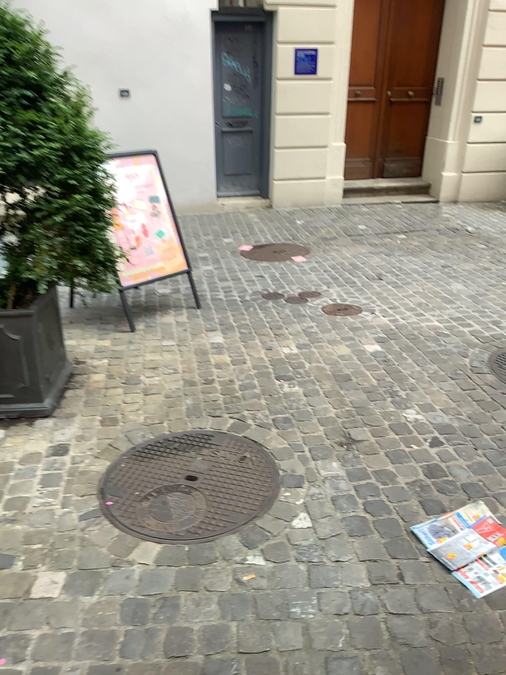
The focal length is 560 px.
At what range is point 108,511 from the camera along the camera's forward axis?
2.11 metres

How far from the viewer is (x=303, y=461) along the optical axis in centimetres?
242

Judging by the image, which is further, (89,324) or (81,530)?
(89,324)

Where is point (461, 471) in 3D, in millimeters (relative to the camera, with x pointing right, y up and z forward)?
(856, -580, 2301)

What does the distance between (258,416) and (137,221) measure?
171cm

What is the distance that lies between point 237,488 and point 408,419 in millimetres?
949

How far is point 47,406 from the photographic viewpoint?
2.77m

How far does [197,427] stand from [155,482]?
45cm

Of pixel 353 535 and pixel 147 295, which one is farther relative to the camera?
pixel 147 295

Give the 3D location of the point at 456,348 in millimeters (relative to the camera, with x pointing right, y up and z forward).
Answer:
(1263, -111, 3484)

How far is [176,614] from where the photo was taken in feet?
5.52

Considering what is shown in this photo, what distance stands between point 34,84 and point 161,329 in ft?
6.12

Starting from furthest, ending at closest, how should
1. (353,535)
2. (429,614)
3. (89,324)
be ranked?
(89,324) → (353,535) → (429,614)

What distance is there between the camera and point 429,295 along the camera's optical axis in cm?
442

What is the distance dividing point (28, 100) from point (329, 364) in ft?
6.72

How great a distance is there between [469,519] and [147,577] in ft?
3.74

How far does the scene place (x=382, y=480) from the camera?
89.4 inches

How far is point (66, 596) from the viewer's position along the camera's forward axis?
1.75 meters

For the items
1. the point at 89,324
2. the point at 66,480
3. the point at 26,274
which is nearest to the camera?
the point at 66,480

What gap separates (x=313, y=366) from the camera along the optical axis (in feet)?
10.8

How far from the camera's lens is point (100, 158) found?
262 centimetres

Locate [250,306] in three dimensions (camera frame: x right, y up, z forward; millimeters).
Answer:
(-12, 186, 4309)

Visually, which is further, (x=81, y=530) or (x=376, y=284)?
(x=376, y=284)
